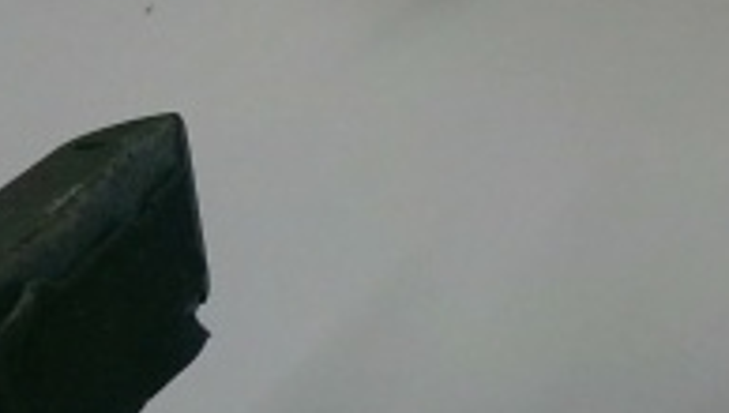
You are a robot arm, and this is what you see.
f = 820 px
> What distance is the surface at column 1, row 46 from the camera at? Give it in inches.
Depth: 12.4 inches.
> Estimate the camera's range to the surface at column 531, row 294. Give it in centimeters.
Depth: 16.9 centimeters.
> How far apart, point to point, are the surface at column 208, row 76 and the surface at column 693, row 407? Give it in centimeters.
Approximately 18.1 centimeters.
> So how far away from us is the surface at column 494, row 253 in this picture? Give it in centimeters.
Depth: 18.0 centimeters.
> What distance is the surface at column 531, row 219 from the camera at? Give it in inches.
Roughly 7.2 inches from the viewpoint.
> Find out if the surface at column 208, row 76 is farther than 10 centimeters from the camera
yes
